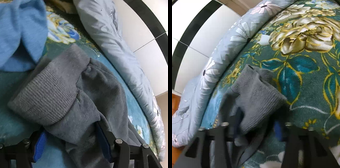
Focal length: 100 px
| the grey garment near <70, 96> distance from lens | 9.6 cm. |
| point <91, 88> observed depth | 13.9 cm. |
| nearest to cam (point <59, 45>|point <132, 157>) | Point <132, 157>. |
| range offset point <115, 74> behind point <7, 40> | 30.0 cm. |
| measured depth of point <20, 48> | 11.4 cm. |
